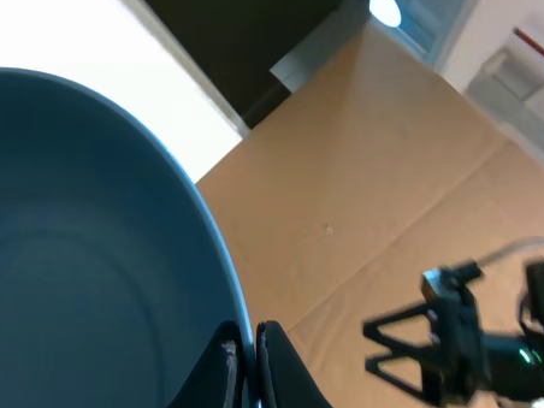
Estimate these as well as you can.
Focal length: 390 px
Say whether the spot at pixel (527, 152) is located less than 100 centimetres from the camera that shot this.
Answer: Yes
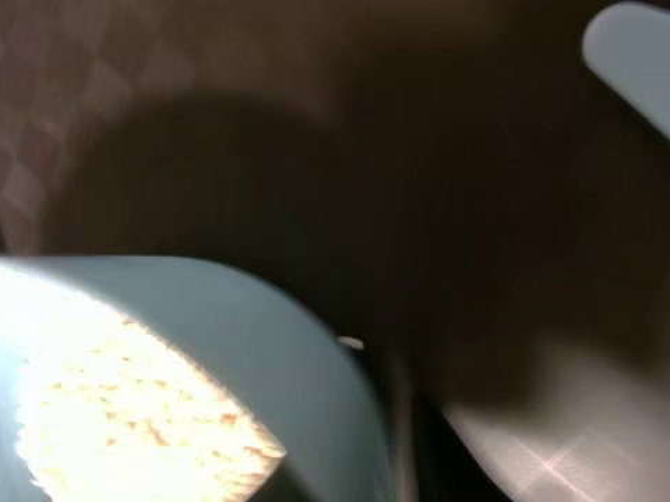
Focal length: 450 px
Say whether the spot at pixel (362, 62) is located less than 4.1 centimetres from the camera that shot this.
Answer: No
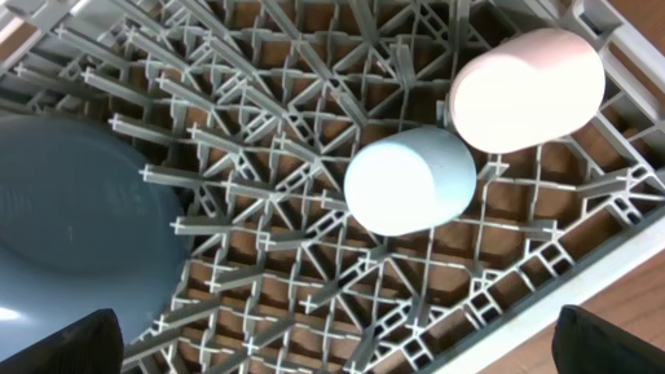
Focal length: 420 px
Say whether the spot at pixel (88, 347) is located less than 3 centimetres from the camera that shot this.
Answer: No
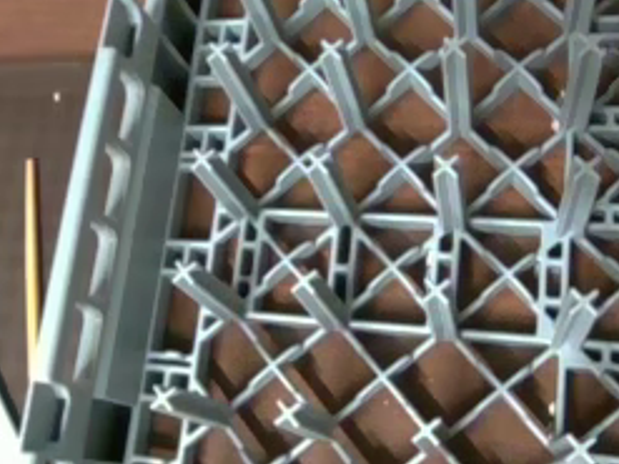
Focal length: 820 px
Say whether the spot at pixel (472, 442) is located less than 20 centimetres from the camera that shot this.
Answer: No
